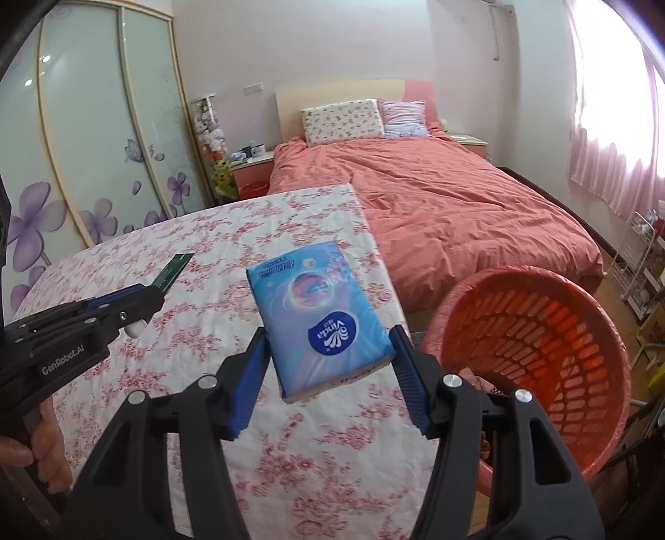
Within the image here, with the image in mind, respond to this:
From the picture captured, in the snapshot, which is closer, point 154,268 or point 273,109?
point 154,268

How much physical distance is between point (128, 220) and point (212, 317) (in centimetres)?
152.6

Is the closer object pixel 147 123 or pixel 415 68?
pixel 147 123

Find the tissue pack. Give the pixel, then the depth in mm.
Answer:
(317, 315), 112 mm

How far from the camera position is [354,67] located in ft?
5.878

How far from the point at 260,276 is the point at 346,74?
250.1 cm

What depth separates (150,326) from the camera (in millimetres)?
255

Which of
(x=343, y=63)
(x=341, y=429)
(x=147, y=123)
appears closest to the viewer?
(x=341, y=429)

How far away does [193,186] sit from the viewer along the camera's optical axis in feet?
6.739

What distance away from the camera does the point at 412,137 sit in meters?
1.869

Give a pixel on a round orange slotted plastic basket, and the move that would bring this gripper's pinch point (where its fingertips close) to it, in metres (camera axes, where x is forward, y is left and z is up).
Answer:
(536, 356), offset (0.161, -0.325, -0.099)

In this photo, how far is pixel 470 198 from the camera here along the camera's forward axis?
97.7 centimetres

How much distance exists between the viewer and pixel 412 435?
0.147 m

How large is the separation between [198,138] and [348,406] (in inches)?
99.02

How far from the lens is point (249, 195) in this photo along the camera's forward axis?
2008 millimetres

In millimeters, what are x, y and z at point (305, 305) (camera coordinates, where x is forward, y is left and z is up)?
(115, 11, -15)

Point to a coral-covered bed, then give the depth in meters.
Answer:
(449, 207), 0.912 meters

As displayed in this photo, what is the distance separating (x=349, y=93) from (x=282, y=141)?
78.6 cm

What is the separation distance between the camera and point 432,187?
1.090 metres

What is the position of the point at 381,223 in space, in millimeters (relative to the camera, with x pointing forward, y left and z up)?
(829, -168, 159)
